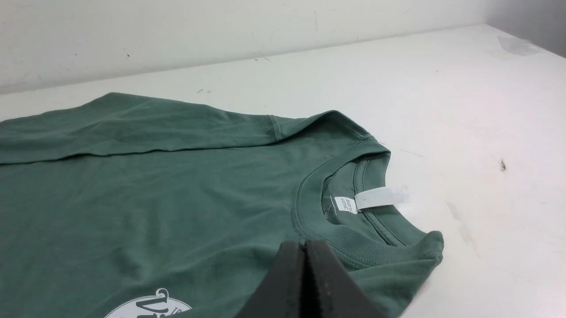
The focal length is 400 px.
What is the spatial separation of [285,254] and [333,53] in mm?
649

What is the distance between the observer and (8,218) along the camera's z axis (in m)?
0.395

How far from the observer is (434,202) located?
353 millimetres

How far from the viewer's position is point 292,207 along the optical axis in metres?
0.366

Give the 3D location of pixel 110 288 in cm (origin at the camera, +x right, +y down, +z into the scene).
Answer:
(-13.8, 9.3, 30.7)

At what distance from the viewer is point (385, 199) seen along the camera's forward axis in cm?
35.7

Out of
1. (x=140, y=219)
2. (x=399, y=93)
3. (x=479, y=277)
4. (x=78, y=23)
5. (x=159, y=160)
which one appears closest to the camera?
(x=479, y=277)

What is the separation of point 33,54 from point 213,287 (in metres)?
0.621

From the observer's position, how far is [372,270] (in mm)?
284

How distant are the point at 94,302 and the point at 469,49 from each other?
621mm

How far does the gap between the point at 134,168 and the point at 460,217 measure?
0.342 m

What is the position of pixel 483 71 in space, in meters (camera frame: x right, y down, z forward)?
(0.268, -0.133, 0.566)

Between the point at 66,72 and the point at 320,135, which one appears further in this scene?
the point at 66,72

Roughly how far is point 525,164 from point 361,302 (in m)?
0.367

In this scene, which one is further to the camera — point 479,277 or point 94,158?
point 94,158

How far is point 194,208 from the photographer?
0.385 meters

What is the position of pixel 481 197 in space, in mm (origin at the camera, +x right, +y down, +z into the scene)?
(166, 27, 353)

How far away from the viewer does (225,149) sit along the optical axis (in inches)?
18.52

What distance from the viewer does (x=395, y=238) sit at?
1.050 feet

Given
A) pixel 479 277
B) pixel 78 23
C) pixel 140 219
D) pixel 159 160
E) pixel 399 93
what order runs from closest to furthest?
1. pixel 479 277
2. pixel 140 219
3. pixel 159 160
4. pixel 399 93
5. pixel 78 23

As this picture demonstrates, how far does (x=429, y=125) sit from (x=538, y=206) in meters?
0.160

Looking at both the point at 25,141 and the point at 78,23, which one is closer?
the point at 25,141

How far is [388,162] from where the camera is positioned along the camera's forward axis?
1.352 feet
